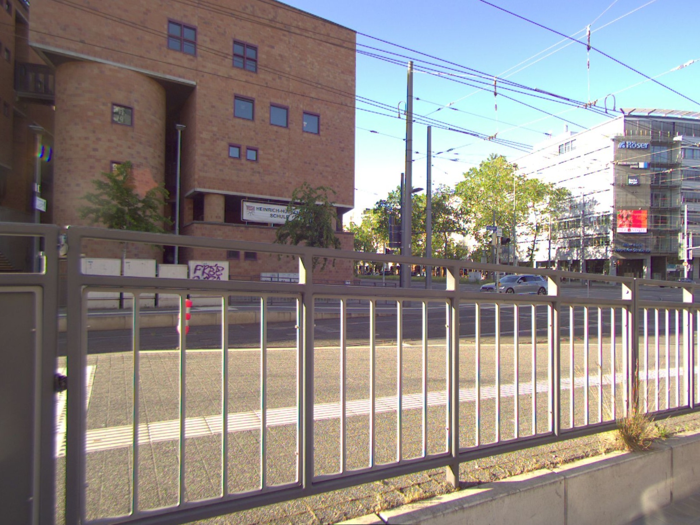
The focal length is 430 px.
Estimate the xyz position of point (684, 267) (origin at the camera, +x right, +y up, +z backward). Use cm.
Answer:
(5354, -75, -6646)

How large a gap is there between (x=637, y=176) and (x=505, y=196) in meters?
20.5

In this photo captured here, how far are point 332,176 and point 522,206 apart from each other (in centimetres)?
3849

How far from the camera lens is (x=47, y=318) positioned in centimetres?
937

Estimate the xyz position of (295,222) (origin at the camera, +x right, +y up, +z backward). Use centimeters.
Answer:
(-337, 234, -2681)

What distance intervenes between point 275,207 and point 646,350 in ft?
89.8

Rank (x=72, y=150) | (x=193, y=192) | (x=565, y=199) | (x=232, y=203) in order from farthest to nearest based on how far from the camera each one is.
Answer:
(x=565, y=199) → (x=232, y=203) → (x=193, y=192) → (x=72, y=150)

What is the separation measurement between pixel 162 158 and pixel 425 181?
714 inches

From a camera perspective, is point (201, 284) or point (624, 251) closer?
point (201, 284)

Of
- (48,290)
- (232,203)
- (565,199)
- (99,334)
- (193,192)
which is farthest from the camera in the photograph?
(565,199)

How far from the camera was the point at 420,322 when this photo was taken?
37.2ft

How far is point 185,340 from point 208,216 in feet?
73.3

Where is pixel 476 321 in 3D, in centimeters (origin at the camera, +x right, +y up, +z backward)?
(342, -152, -1146)

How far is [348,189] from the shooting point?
34492mm

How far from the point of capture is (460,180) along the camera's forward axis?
70251mm

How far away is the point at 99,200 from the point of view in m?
21.0

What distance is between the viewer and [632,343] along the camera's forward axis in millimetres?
7412

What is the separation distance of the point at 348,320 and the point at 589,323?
6462mm

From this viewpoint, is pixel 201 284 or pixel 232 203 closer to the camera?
pixel 201 284

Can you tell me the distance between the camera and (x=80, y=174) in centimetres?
2563

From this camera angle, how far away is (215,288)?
45.1 feet

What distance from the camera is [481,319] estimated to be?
12.2 m
